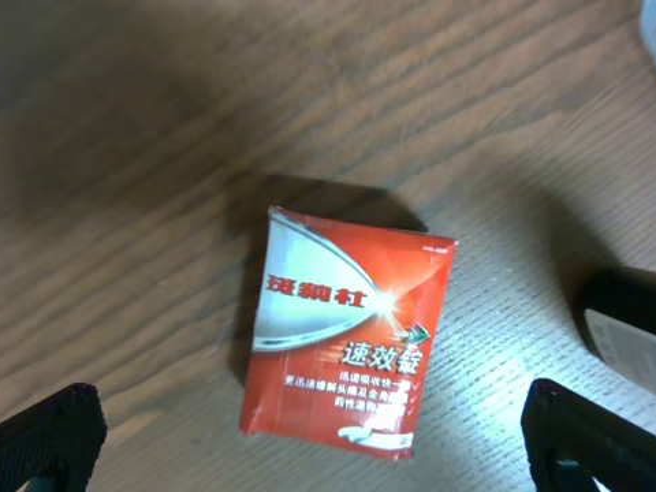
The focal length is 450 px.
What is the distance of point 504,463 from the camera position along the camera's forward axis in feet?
0.703

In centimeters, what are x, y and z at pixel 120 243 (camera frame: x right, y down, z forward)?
(-8.9, -0.1, 18.5)

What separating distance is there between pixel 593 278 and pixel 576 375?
47mm

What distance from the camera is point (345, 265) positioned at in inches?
6.25

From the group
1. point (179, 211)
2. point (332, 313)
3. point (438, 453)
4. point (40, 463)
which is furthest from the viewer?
point (438, 453)

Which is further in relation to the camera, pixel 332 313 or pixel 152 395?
pixel 152 395

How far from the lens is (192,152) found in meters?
0.182

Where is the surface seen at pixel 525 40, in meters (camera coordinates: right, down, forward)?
(0.082, -0.086, 0.190)

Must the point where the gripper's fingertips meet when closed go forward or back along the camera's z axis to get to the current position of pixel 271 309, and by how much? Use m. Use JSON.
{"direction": "forward", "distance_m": 0.064}

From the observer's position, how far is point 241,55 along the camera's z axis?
0.589 ft

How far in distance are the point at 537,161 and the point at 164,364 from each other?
18.6cm

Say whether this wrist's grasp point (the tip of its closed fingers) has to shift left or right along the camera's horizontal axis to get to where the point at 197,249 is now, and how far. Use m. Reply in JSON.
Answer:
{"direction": "left", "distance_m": 0.050}

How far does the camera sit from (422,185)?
0.635 ft

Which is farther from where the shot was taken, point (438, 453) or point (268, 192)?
point (438, 453)

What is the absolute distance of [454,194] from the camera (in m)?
0.195

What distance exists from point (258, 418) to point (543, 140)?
0.540 feet

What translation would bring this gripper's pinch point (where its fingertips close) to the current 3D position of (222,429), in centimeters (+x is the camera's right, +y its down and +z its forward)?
(-4.2, 5.0, 10.5)

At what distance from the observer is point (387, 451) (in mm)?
167

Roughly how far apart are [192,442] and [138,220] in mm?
103

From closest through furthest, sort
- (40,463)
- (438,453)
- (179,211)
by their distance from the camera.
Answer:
(40,463) → (179,211) → (438,453)

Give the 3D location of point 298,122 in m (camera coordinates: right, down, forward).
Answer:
(-0.012, -0.052, 0.185)

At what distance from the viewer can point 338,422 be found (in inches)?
6.43

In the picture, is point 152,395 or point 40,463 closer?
point 40,463

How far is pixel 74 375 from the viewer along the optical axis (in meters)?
0.190

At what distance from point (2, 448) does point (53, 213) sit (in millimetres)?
141

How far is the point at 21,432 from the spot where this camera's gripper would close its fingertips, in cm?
5.1

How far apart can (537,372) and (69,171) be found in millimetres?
226
